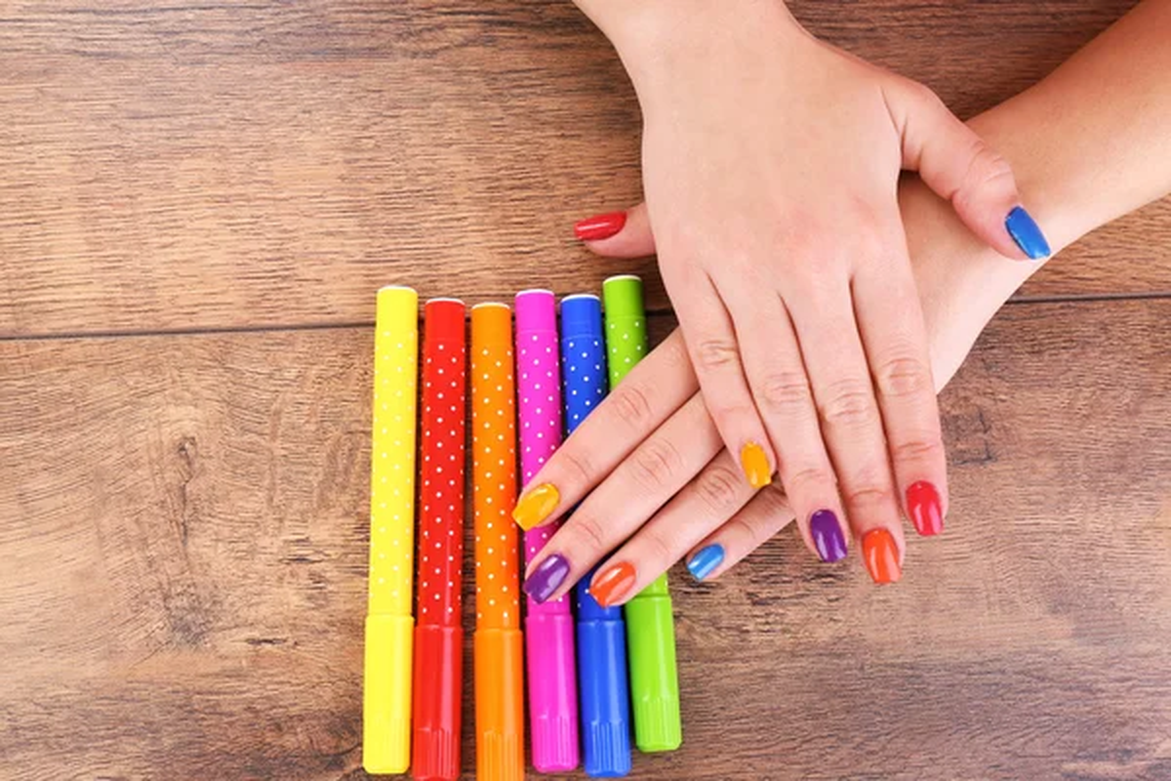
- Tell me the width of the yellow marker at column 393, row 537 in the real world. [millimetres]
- 11 mm.
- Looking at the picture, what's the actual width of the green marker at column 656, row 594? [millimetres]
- 13 mm.
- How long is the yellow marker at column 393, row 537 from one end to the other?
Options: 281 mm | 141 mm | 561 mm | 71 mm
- 141 mm
